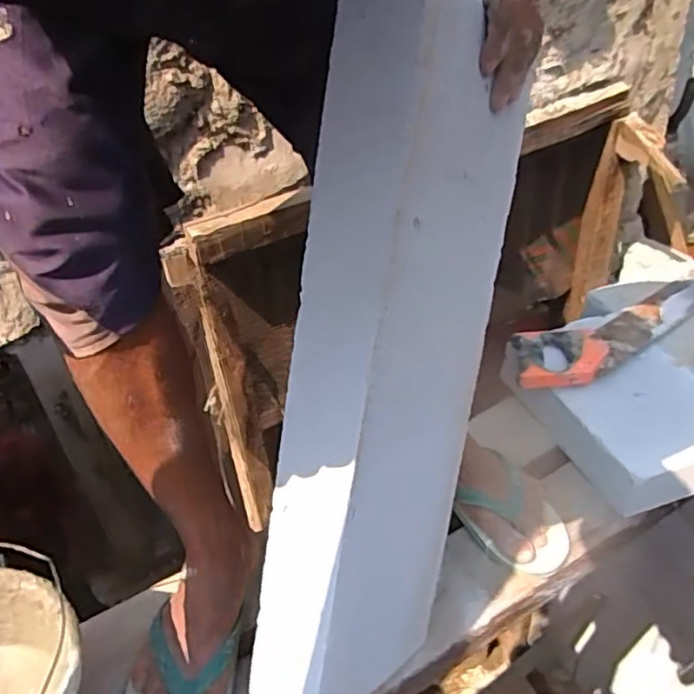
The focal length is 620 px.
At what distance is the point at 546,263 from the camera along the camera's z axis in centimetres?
142.4

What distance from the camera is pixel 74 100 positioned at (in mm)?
447

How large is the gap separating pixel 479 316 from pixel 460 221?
11.1cm

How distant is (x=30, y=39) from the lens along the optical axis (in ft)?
1.403

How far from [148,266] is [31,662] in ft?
1.265

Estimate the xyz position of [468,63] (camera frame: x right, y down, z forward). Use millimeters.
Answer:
(89, -209, 466)

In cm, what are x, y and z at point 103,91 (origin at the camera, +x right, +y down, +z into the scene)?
(-18.4, -19.3, 46.5)

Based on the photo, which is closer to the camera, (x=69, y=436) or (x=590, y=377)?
(x=590, y=377)

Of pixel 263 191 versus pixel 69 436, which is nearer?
pixel 263 191

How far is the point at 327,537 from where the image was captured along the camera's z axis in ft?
1.606

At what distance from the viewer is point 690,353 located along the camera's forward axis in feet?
3.073

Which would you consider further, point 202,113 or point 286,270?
point 286,270

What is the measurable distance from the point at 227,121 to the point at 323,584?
2.246ft

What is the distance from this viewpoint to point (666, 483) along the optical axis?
0.761 m

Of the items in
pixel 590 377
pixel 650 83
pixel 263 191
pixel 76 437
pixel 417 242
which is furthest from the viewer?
pixel 76 437

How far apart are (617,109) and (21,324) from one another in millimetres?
1134

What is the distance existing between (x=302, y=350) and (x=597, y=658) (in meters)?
2.160

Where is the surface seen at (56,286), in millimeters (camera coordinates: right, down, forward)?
(-233, -49, 492)

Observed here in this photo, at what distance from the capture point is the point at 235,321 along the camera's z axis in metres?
1.052

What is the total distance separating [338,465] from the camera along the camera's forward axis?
0.477 meters

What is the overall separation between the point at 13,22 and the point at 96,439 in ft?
6.573

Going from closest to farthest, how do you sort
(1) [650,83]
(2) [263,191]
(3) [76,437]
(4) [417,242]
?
(4) [417,242]
(2) [263,191]
(1) [650,83]
(3) [76,437]

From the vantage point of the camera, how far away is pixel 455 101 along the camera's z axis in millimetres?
462
